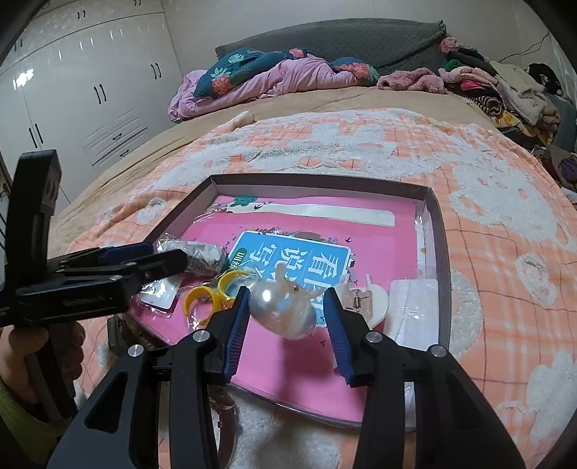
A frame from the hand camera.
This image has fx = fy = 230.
Quick one: the shallow open box at <443, 253> or the surface at <323, 158>, which is farther out from the camera?
the surface at <323, 158>

From where this photo was taken, how far away is the surface at <349, 121>? No need to be exact.
526 mm

How do the surface at <169, 101> and the white heart clip at <365, 299> compare, which is closer to the camera?
the white heart clip at <365, 299>

Between the surface at <302, 88> and the surface at <207, 278>, which is at greater depth?
the surface at <302, 88>

Relative to the camera, is the surface at <459, 356> farther off than the surface at <219, 389>?
no

